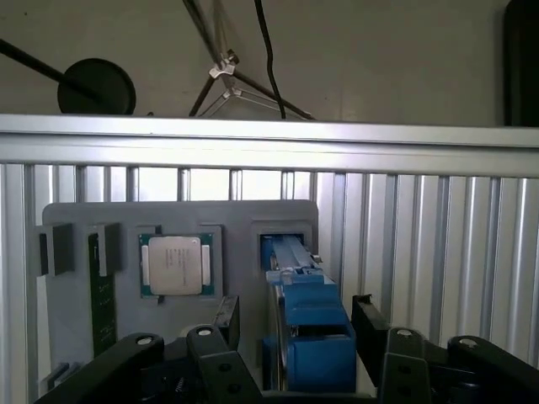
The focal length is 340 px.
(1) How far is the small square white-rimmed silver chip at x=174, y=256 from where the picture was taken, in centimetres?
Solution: ~23 centimetres
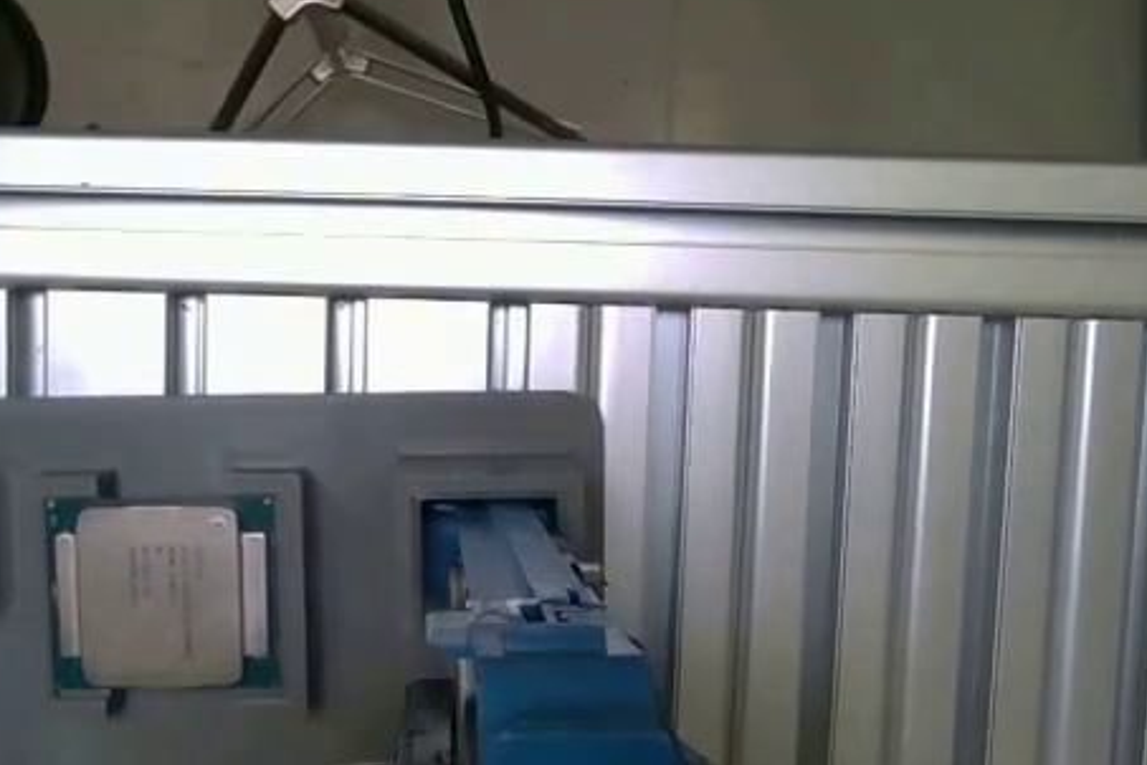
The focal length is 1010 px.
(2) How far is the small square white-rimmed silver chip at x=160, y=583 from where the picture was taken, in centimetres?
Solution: ~23 centimetres
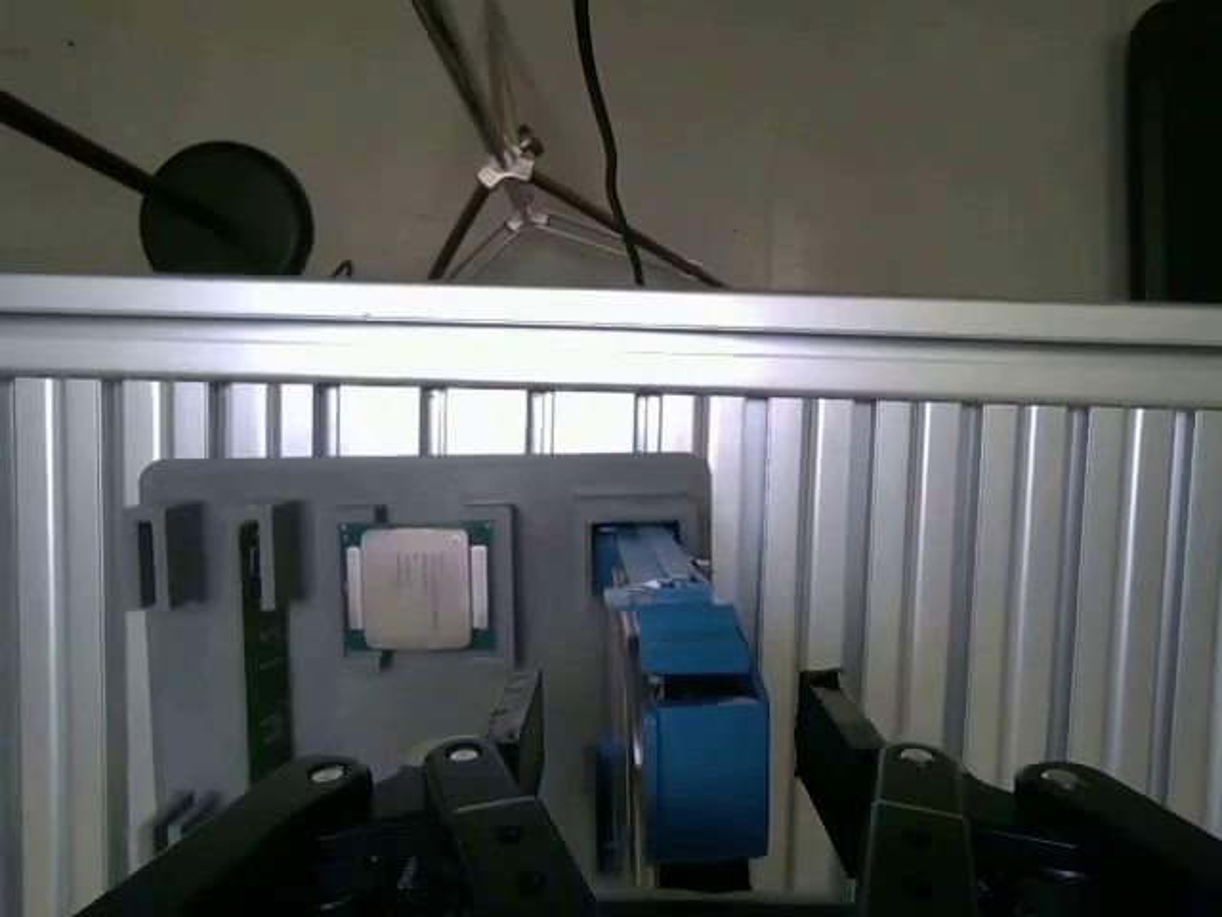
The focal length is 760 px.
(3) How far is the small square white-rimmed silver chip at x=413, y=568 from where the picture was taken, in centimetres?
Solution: ~26 centimetres
